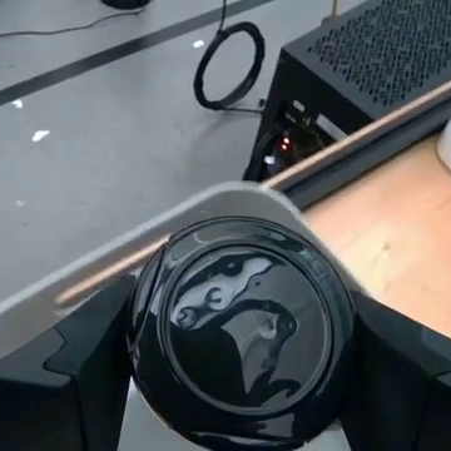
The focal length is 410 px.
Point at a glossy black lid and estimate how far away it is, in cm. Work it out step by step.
Location: (243, 328)
Opposite edges: (128, 333), (353, 333)
Span in the image = 353 − 128 = 225 px
Actual span ≈ 4.4 cm
Depth = focal length × actual span ÷ span in the image = 410 × 4.4 ÷ 225 = 8.0 cm
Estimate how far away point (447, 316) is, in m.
0.225
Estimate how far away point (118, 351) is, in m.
0.085
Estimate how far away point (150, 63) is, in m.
1.502
